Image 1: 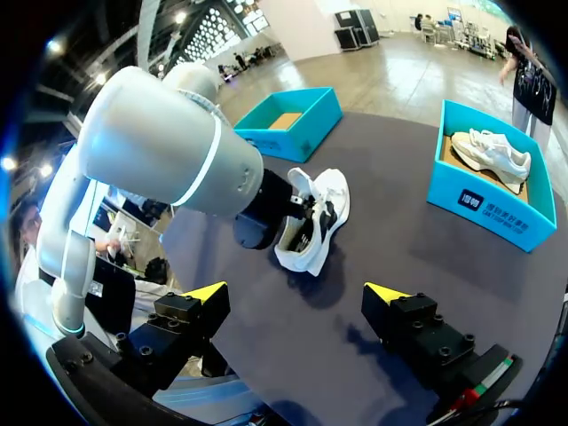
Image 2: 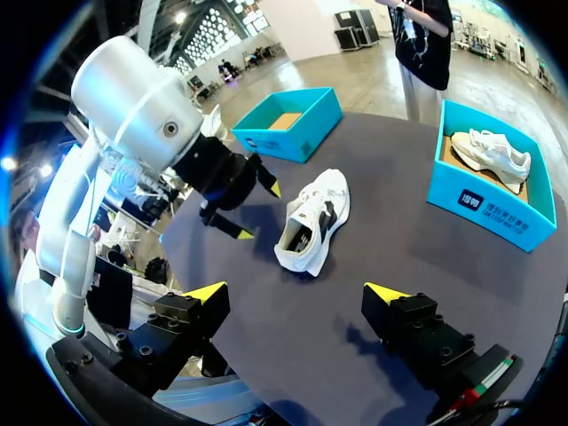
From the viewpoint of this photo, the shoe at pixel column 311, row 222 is 38.0cm away.
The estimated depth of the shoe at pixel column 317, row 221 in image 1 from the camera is 38.5cm.
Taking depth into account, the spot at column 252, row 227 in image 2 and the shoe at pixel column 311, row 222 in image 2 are 26.1cm apart.
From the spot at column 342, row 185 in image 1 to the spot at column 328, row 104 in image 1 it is 36.0cm.
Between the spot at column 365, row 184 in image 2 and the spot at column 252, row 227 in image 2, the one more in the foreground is the spot at column 365, row 184 in image 2.
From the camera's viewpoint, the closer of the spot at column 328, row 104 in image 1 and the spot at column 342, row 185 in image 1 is the spot at column 342, row 185 in image 1.
